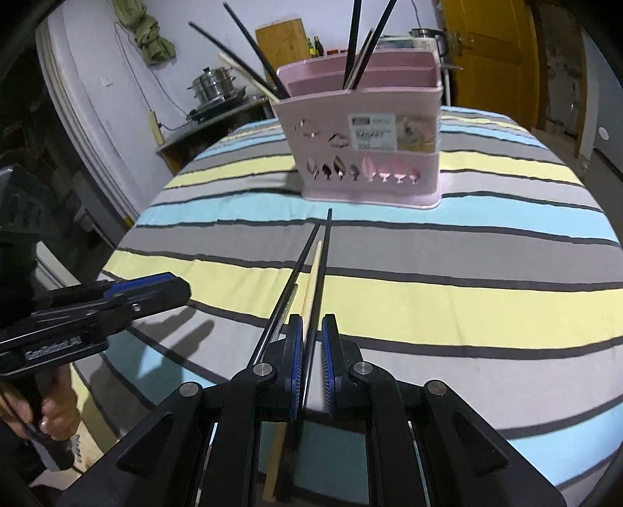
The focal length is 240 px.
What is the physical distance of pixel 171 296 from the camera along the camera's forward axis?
128 millimetres

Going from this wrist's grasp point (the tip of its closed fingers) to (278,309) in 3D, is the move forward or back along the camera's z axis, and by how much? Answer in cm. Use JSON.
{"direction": "forward", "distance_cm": 4.2}

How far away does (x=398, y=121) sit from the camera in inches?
5.88

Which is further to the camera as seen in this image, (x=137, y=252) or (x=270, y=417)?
(x=137, y=252)

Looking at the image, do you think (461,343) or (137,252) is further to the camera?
(137,252)

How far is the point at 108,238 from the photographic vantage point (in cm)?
155.4

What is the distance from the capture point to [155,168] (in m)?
1.12

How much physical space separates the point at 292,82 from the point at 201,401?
0.841ft

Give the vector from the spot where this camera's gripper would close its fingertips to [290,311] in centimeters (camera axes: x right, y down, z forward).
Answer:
(-1.5, -0.2, 3.9)

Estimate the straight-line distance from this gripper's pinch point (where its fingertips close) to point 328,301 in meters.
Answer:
0.04

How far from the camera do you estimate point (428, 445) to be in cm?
4.9

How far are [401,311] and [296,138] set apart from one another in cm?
17.1

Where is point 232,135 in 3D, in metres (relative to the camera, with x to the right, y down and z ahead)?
(-0.203, -0.331, 0.547)

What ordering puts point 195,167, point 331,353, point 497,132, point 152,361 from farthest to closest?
1. point 195,167
2. point 497,132
3. point 152,361
4. point 331,353

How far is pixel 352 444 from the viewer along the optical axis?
102 millimetres

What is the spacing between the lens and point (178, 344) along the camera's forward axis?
0.17 m

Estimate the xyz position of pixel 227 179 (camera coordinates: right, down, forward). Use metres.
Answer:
(-0.126, -0.126, 0.337)

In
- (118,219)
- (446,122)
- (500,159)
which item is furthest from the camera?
(118,219)

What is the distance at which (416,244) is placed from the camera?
0.17m

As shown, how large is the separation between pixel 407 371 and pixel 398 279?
0.216ft

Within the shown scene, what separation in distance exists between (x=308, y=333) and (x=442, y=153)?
0.882 feet

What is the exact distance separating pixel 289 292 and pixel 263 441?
0.355ft

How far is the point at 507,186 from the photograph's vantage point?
0.18 metres

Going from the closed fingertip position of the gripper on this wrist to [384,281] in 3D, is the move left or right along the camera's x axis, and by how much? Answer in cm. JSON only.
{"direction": "right", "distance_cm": 5.2}

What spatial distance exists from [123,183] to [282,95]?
124.7 centimetres

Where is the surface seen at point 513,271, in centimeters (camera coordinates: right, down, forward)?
(15.2, 0.7, 13.1)

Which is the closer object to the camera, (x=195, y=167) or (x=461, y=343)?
(x=461, y=343)
